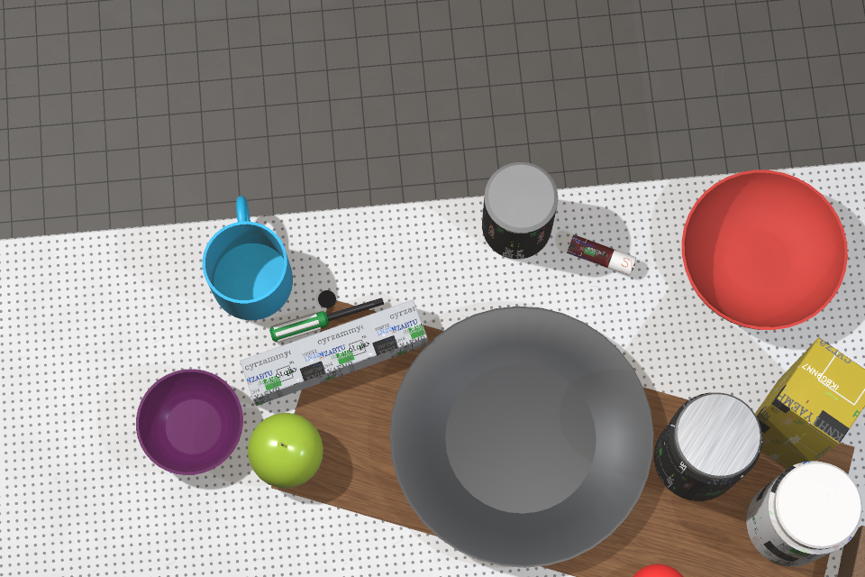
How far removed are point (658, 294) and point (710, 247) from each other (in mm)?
74

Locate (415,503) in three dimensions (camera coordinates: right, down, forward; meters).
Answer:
(-0.017, 0.216, 1.797)

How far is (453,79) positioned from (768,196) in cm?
100.6

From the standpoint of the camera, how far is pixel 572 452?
6.000 feet

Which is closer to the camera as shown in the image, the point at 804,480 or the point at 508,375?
the point at 804,480

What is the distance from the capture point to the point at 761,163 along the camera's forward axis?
2770 millimetres

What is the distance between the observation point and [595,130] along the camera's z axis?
9.135 feet

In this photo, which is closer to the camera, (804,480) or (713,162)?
(804,480)

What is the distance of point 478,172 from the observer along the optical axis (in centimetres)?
276.8

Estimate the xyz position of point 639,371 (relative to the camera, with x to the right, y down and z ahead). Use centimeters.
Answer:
(21.5, 8.6, 185.4)

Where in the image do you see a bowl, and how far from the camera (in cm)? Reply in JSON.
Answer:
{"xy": [189, 422], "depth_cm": 183.9}

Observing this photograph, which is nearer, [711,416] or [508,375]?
[711,416]

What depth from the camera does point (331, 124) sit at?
2.788m

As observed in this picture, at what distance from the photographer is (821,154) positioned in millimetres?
2773

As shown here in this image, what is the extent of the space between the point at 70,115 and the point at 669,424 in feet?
4.571

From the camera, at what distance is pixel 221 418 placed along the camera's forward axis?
6.032ft

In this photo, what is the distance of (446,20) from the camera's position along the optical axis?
2.830 m

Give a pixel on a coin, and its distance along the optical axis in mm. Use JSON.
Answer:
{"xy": [327, 298], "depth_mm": 1871}

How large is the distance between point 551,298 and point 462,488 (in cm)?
22.1
